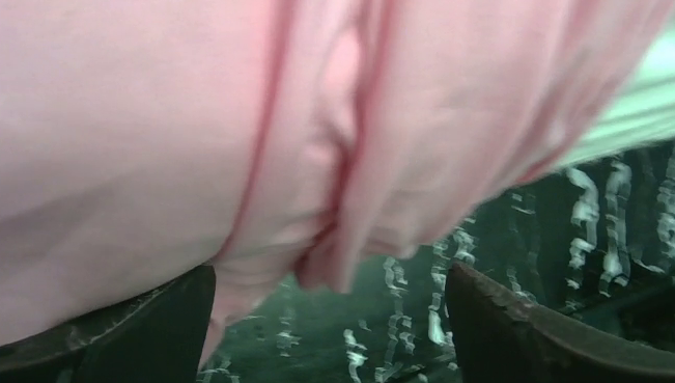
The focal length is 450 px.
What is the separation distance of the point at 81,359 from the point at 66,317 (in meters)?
0.037

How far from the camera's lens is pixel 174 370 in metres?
0.113

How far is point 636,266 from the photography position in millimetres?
390

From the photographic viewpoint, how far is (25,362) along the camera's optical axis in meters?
0.064

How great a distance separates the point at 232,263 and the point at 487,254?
0.810 ft

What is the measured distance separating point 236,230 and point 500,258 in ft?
0.876

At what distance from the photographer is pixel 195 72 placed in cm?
9.5

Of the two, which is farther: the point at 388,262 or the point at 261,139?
the point at 388,262

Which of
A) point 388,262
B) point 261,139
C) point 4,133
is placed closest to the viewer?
point 4,133

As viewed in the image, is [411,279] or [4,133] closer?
[4,133]

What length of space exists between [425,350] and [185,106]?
0.898 feet

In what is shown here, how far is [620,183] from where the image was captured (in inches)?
14.73

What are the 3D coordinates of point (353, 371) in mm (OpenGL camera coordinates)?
(11, -121, -296)

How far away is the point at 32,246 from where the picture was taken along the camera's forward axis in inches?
3.62

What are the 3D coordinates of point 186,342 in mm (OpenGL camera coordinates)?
(-42, -42, -121)

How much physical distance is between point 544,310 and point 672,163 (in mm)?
393

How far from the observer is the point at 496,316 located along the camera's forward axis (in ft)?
0.336

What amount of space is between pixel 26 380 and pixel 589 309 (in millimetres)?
411

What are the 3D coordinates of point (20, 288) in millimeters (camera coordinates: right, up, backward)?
(-69, -21, -95)

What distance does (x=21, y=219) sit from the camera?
0.287ft

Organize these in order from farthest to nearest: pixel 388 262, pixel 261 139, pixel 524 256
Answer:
pixel 524 256
pixel 388 262
pixel 261 139

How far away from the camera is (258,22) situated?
0.098 m

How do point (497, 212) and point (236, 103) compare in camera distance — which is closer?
point (236, 103)
